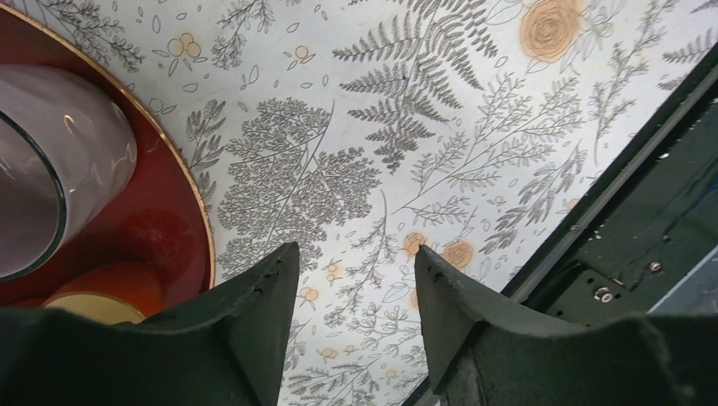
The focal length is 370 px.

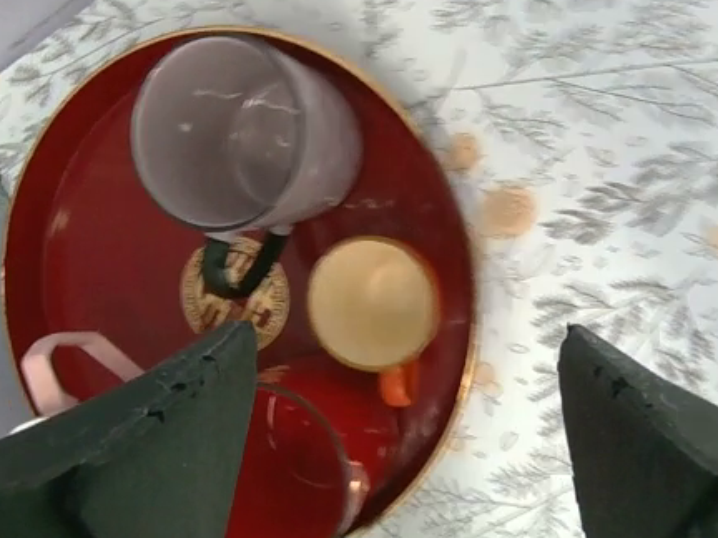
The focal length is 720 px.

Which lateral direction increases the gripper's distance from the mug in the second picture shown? right
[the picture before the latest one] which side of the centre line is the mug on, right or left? left
